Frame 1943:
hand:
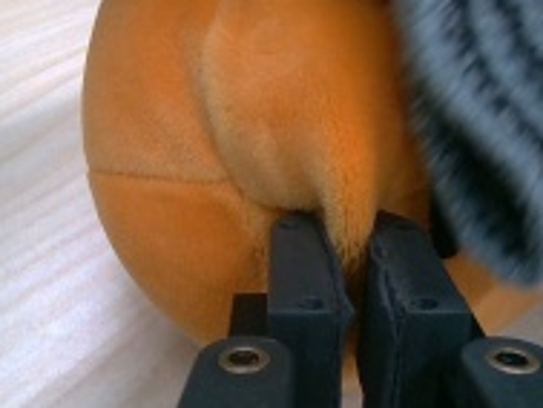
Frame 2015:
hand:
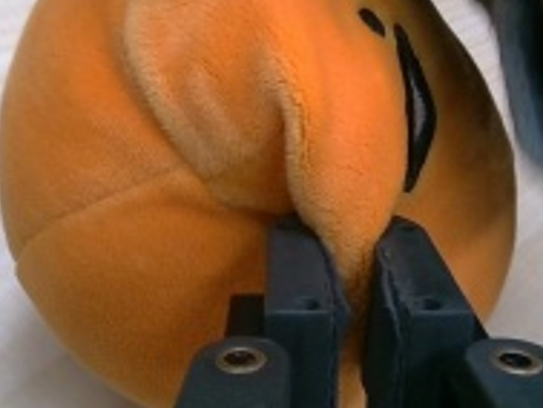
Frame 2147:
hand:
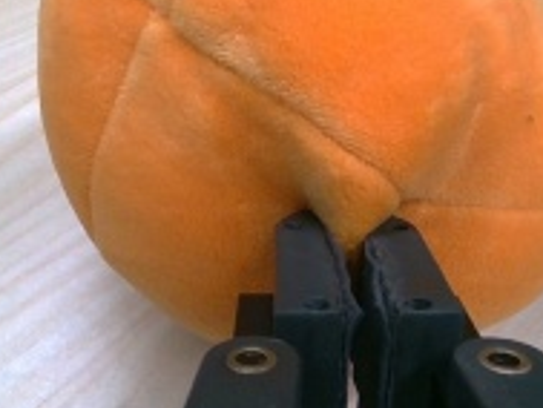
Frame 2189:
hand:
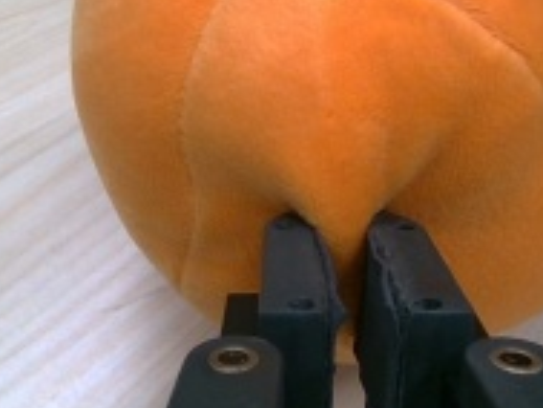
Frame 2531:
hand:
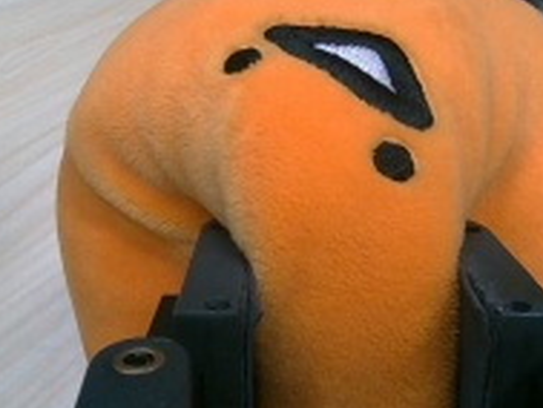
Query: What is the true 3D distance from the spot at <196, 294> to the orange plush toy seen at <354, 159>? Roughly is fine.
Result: 3 cm.
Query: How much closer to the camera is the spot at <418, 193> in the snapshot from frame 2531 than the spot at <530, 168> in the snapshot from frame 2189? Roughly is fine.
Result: 2 cm.
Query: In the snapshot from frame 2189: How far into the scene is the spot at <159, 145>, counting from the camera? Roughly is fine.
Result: 9 cm.
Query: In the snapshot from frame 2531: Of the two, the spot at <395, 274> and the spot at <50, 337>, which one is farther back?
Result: The spot at <50, 337>.
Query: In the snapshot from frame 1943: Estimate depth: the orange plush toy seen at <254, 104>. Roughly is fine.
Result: 9 cm.
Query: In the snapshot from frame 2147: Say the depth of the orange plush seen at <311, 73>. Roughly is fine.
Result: 9 cm.
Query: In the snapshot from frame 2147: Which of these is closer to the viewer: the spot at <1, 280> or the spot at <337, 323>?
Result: The spot at <337, 323>.
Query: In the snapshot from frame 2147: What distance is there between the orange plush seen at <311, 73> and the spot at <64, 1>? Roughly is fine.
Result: 4 cm.
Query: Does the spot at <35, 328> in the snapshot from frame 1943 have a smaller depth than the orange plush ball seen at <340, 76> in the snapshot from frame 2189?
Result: No.
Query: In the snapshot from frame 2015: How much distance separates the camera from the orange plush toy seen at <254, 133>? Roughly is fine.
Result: 9 cm.
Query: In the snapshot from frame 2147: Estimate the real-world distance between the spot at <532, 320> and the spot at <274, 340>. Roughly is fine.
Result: 12 cm.
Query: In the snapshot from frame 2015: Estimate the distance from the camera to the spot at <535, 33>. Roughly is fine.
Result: 10 cm.
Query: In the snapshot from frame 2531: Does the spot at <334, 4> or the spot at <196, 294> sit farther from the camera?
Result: The spot at <334, 4>.
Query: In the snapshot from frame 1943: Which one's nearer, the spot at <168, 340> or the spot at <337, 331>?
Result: The spot at <337, 331>.
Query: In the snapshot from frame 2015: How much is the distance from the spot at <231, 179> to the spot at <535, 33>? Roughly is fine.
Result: 5 cm.
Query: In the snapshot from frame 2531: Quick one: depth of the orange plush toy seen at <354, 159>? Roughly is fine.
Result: 8 cm.
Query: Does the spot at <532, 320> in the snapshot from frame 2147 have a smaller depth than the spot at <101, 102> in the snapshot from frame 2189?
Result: No.
